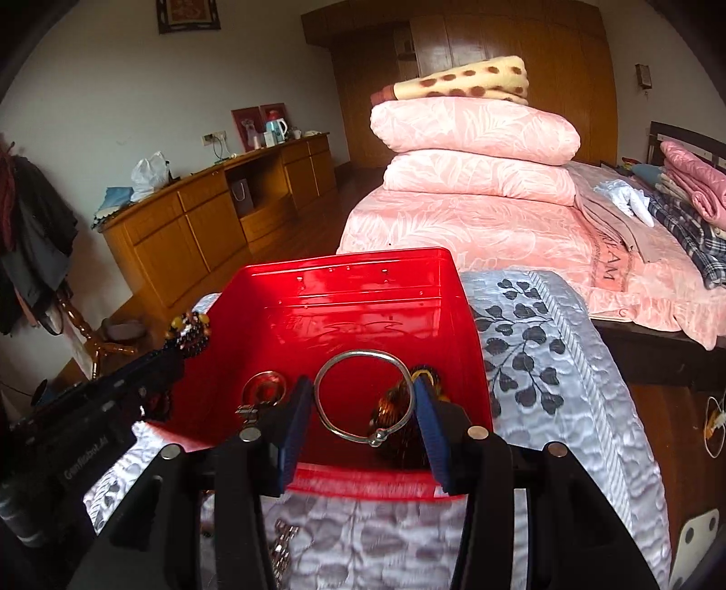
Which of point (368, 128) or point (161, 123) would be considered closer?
point (161, 123)

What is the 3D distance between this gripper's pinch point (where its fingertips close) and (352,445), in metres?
0.100

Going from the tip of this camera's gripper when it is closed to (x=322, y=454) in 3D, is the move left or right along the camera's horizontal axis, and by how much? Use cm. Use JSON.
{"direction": "left", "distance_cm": 3.3}

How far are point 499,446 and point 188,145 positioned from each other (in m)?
2.436

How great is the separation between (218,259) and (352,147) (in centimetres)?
300.9

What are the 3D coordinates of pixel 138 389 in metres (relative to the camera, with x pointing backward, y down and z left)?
(-0.104, 0.041, 0.114)

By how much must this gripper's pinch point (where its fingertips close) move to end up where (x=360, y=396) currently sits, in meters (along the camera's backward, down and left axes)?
(-0.109, 0.040, 0.004)

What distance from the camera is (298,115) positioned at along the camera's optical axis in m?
2.614

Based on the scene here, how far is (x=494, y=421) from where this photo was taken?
0.640 ft

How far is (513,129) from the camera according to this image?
582 millimetres

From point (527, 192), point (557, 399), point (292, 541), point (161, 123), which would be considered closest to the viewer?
point (292, 541)

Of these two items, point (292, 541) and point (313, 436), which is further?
point (313, 436)

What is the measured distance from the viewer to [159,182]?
1.179 m

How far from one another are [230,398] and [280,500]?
0.411 feet

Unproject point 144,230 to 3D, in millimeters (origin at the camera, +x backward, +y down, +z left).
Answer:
(-1098, -419, 1157)

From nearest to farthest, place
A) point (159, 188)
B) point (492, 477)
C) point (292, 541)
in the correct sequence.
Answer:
point (492, 477) < point (292, 541) < point (159, 188)

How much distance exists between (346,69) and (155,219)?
137.47 inches

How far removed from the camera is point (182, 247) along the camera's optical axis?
1.347 m

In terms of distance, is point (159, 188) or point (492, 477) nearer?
point (492, 477)

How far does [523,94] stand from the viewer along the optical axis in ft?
1.963

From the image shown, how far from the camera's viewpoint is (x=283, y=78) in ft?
7.311

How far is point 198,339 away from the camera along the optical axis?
153 millimetres

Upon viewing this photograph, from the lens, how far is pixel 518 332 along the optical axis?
0.862 ft

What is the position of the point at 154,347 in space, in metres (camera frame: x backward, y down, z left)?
(-1.180, 0.205, 1.117)

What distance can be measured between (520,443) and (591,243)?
625mm

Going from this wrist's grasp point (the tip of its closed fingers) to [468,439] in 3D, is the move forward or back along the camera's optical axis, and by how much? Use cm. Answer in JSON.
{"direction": "back", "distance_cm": 5.7}

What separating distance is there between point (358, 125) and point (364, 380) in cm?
414.6
